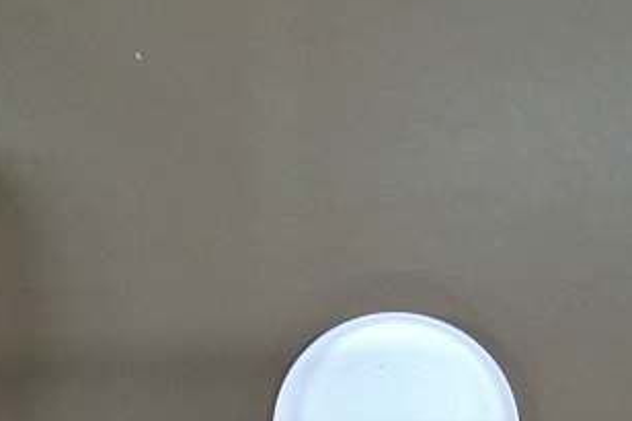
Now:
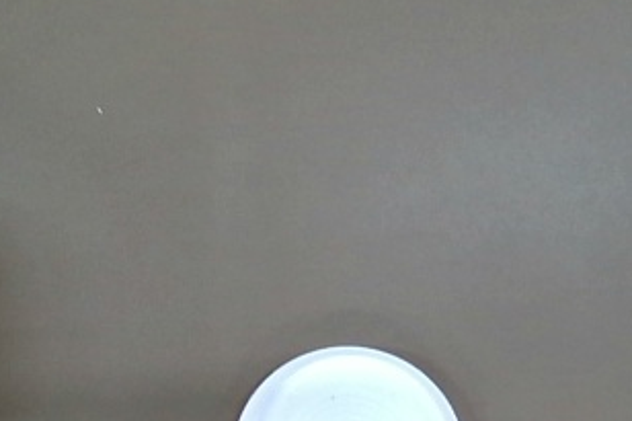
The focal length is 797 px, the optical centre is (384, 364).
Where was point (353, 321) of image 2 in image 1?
[404, 286]
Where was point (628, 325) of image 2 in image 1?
out of view
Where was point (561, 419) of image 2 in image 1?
[623, 395]
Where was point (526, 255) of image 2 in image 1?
[591, 218]
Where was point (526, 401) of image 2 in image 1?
[586, 375]
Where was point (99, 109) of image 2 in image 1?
[138, 55]
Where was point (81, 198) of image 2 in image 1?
[118, 149]
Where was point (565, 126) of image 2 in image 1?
out of view
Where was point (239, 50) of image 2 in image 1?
out of view
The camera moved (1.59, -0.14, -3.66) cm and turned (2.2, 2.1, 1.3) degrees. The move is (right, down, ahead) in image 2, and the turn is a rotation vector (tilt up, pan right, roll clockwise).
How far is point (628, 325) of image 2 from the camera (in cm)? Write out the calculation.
In image 1: out of view, so can't triangulate
Depth by eye ≈ 63.1 cm
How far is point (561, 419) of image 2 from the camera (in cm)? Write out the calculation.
In image 1: (623, 395)
Lens distortion: small
With the camera's turn undone = (623, 395) rotated by (-2.2, -2.1, -1.3) degrees = (593, 420)
Disparity in x = 593 - 561 = 32 px
Pixels from centre = 593 - 384 = 209 px
Depth = (focal length × move right - pixels from centre × move ahead) / disparity = (797 × 1.59 - 209 × (-3.66)) / 32 = (1267.23 - (-764.94)) / 32 = 2032.17 / 32 = 63.5 cm
